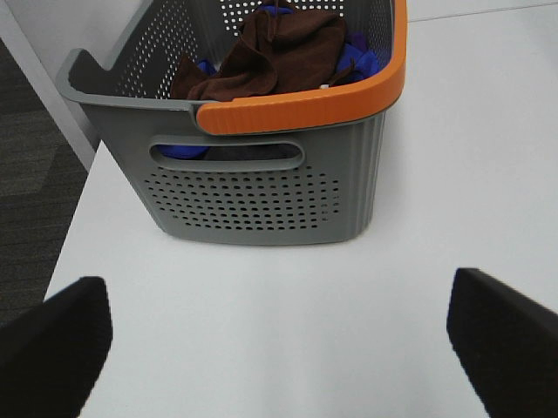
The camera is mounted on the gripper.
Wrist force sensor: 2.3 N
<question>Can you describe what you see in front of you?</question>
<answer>I see a grey basket with small holes in its sides and an orange section on its rim, standing on a white surface. Brown and blue fabric is piled inside it. Two dark shapes, which look like my gripper's fingers, show at the lower left and right edges of the view.</answer>
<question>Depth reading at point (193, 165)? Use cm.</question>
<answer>About 34.2 centimeters.</answer>
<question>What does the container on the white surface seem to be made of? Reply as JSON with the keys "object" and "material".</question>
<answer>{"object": "container", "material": "plastic"}</answer>
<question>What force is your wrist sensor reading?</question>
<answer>2.3 N</answer>
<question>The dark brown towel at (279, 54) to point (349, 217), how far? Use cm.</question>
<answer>About 25.2 centimeters.</answer>
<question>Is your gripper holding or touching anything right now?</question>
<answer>No, my gripper looks empty and doesn't seem to be touching anything.</answer>
